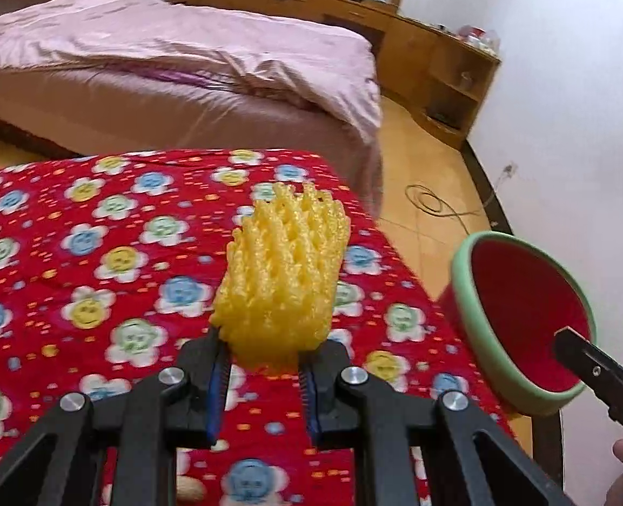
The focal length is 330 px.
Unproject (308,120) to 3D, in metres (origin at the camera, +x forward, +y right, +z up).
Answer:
(0.808, -0.001, 0.340)

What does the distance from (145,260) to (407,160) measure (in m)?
1.90

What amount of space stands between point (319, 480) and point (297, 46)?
55.87 inches

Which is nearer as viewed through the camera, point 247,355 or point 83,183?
point 247,355

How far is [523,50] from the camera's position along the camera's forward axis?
1492mm

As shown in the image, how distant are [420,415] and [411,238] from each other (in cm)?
133.9

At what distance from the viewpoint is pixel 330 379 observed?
8.1 centimetres

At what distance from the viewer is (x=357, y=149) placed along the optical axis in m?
0.84

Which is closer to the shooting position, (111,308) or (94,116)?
(111,308)

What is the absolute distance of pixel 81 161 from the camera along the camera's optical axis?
0.977 feet

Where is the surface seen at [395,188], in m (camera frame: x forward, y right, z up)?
(1.614, 0.429, 0.318)

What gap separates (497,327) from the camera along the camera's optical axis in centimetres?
46.7

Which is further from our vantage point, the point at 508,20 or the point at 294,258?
the point at 508,20

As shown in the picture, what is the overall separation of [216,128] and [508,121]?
5.710 ft

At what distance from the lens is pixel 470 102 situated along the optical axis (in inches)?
87.37

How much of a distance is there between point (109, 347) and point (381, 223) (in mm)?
1273

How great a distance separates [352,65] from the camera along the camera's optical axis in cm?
115.1

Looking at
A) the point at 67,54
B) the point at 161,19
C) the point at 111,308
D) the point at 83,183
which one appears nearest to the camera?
the point at 111,308

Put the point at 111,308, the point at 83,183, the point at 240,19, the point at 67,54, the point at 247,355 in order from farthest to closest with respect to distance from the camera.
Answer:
the point at 240,19 → the point at 67,54 → the point at 83,183 → the point at 111,308 → the point at 247,355

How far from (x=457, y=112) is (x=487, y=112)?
17.73 inches

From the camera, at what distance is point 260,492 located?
15.3cm

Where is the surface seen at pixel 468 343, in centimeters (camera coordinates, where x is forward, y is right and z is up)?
(28.4, 15.1, -8.7)

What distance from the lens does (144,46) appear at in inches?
32.59
